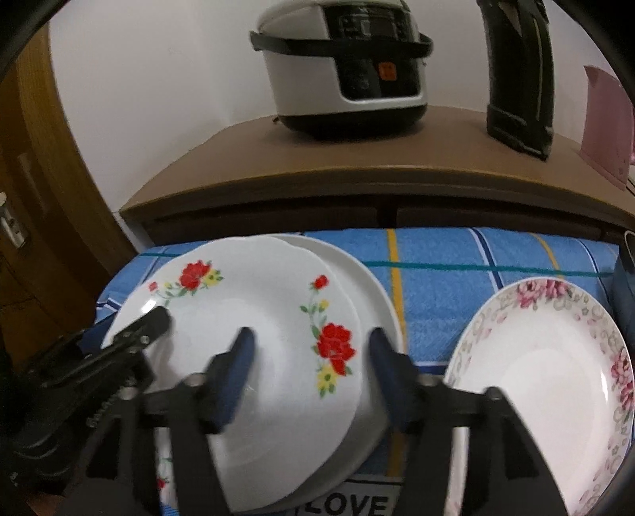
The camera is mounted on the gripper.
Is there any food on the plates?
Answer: No, they're empty.
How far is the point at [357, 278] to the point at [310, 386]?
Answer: 8.2 centimeters
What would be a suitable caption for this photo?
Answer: A robot gripper reaches toward floral plates on a blue cloth.
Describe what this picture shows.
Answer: Dark gripper fingers are in front of white plates with flower designs on a blue striped cloth, with a white and black cooker and other items on a brown surface behind.
